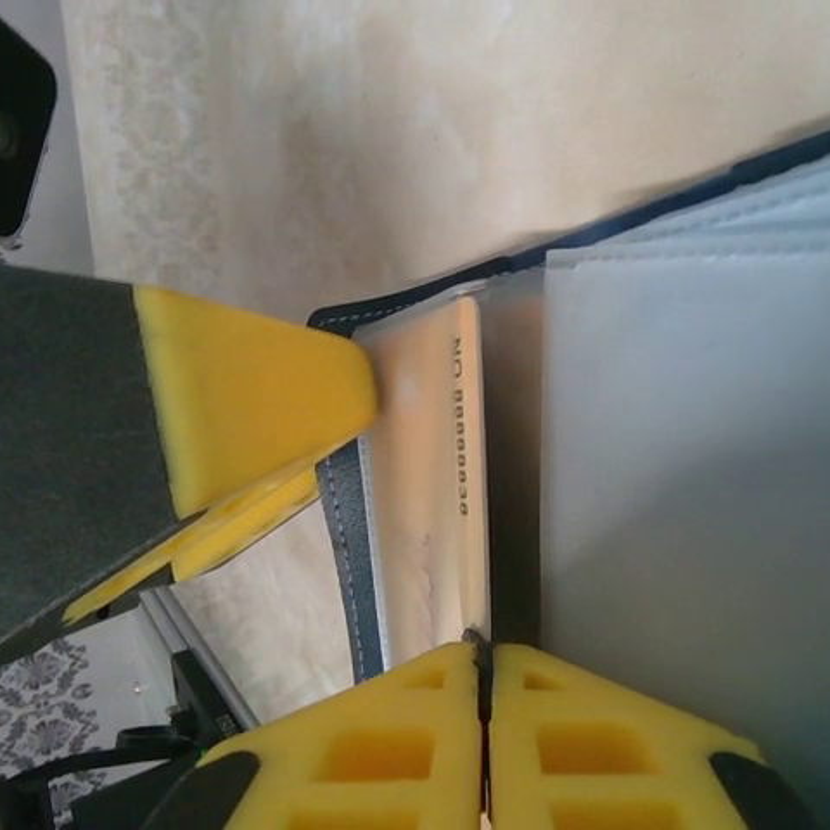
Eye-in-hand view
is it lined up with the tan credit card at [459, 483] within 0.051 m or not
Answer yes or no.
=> Yes.
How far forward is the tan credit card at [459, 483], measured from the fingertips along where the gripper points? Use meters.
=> 0.015 m or so.
